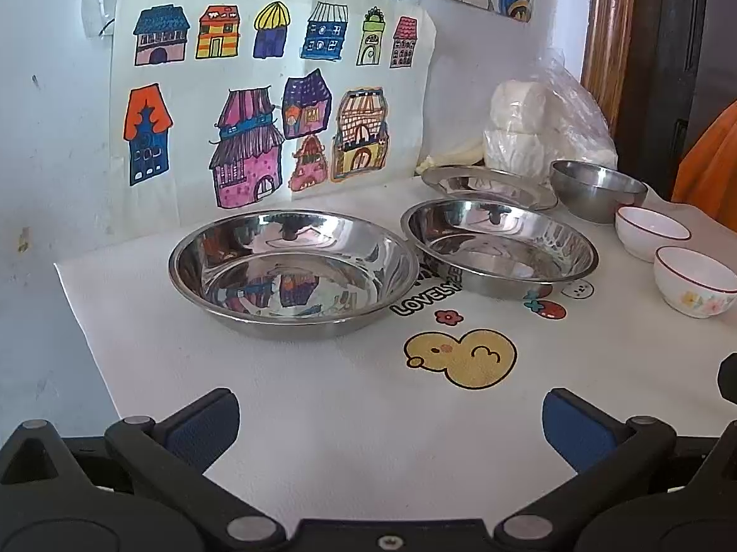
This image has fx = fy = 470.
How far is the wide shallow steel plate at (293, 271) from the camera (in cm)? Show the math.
Actual span ≈ 15.9 cm
Edge pixels: (168, 265), (416, 270)
Span in pixels = √((416 - 168)² + (270 - 265)²) = 248 px
Distance = focal length · actual span / span in pixels = 470 · 15.9 / 248 = 30.1 cm
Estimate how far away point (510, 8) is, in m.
0.607
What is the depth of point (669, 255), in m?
0.378
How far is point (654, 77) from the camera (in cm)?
79.6
